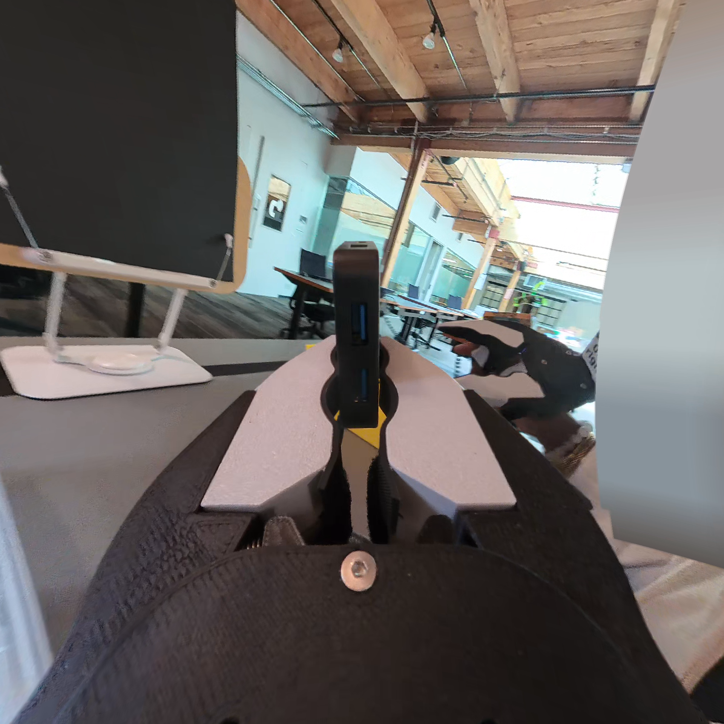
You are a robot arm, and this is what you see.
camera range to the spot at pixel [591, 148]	338.1 cm.
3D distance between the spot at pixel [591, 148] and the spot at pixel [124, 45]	459.3 cm.
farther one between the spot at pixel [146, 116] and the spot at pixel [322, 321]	The spot at pixel [322, 321].
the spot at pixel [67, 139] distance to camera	34.3 cm.
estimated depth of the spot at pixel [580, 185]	447.3 cm.
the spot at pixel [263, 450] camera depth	7.5 cm.
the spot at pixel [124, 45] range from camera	37.5 cm.
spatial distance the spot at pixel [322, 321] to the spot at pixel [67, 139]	293.6 cm.
